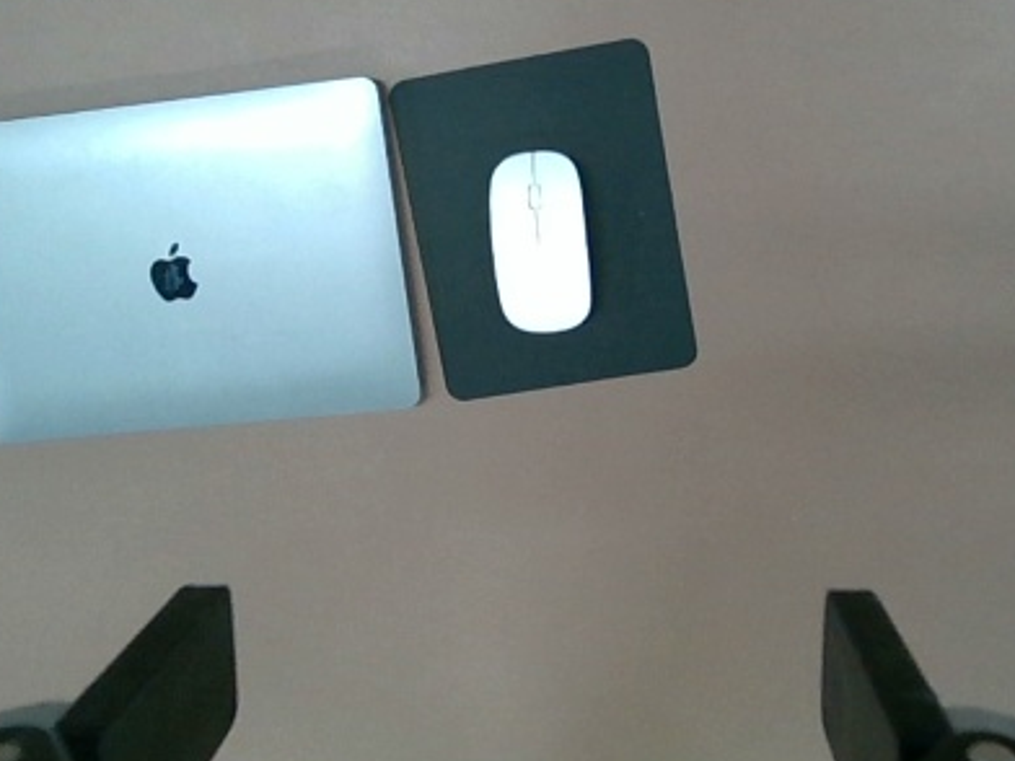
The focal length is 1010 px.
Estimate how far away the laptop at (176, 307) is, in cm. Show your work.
Physical span ≈ 21.0 cm
Opposite edges: (152, 105), (191, 426)
Span in pixels = √((191 − 152)² + (426 − 105)²) = 323 px
Distance = focal length × physical span ÷ span in pixels = 1010 × 21.0 ÷ 323 = 65.7 cm
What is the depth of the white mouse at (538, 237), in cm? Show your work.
Physical span ≈ 11.1 cm
Opposite edges: (531, 150), (546, 331)
Span in pixels = √((546 − 531)² + (331 − 150)²) = 182 px
Distance = focal length × physical span ÷ span in pixels = 1010 × 11.1 ÷ 182 = 61.6 cm
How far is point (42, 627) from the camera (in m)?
0.70
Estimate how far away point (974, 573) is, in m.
0.65
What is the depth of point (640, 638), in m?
0.67
